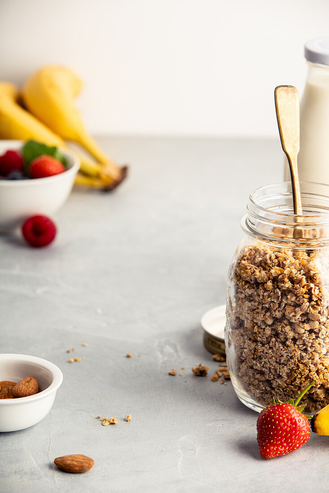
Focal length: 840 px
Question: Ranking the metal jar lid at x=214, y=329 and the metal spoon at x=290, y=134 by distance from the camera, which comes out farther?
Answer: The farther one is the metal jar lid.

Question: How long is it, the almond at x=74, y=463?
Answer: 2 centimetres.

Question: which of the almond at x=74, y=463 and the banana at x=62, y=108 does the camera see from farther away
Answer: The banana is more distant.

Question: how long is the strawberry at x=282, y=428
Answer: 5 centimetres or so.

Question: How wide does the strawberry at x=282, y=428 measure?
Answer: About 3 centimetres across.

